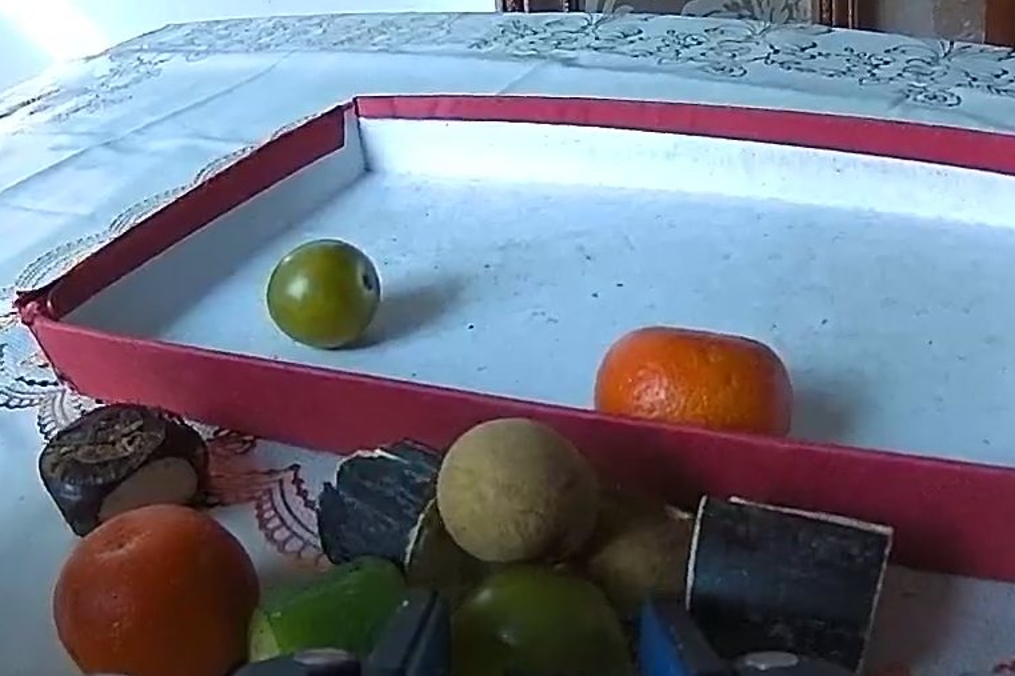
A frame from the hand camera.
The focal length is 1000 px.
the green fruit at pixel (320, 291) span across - 3.5 cm
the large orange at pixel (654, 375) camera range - 21.8 cm
